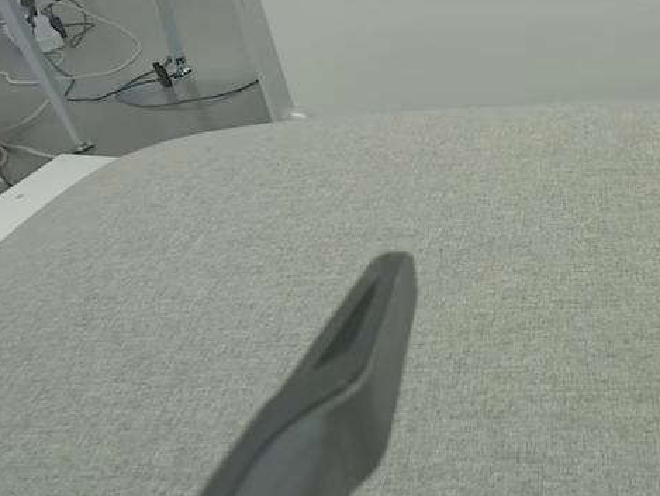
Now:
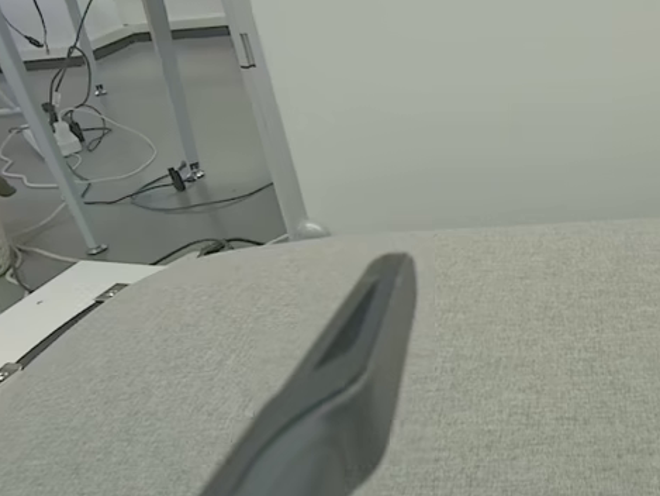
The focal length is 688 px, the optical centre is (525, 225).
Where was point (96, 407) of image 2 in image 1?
[53, 292]
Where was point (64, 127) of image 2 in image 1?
[44, 22]
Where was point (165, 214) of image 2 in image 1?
[152, 111]
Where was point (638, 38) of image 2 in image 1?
out of view
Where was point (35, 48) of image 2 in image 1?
out of view
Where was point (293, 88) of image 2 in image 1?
out of view
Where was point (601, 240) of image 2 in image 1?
[607, 117]
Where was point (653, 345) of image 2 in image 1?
out of view
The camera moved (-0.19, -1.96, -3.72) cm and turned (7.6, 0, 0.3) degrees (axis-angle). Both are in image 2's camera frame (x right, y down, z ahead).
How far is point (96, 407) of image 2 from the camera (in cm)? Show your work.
Same point in image 1: (53, 292)
Lens distortion: too large to triangulate
Estimated depth ≈ 35.5 cm
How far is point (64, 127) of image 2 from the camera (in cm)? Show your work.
Same point in image 1: (44, 22)
Lens distortion: too large to triangulate
Estimated depth ≈ 192.4 cm
